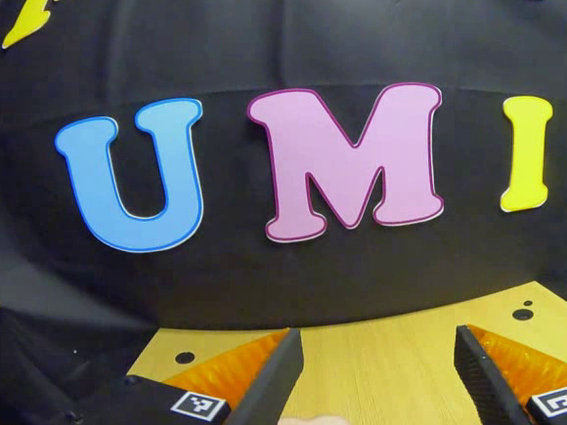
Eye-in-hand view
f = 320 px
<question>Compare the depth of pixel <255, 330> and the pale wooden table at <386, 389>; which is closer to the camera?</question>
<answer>pale wooden table at <386, 389></answer>
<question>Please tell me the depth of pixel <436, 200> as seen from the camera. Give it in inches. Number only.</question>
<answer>22.8</answer>
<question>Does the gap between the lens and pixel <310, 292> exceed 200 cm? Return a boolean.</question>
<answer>False</answer>
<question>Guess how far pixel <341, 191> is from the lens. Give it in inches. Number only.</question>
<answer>23.0</answer>
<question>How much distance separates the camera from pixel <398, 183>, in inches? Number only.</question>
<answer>22.5</answer>
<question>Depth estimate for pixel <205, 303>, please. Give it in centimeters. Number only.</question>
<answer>72.8</answer>
